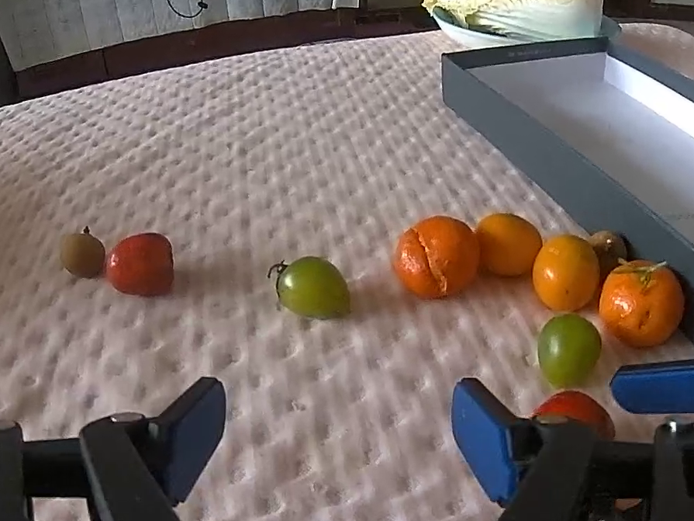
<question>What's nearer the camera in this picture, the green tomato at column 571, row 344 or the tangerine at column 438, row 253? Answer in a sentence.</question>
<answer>That would be the green tomato.</answer>
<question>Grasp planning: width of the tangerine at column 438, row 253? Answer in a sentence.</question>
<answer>I'd say 0.041 m.</answer>
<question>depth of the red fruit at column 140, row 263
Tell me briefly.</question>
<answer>Estimated at 0.274 m.</answer>
